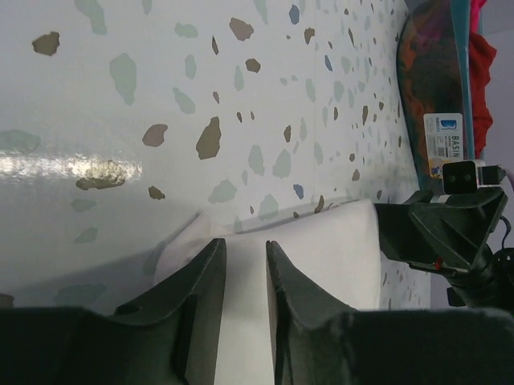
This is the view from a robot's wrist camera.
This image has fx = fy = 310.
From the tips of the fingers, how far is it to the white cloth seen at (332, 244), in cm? 10.9
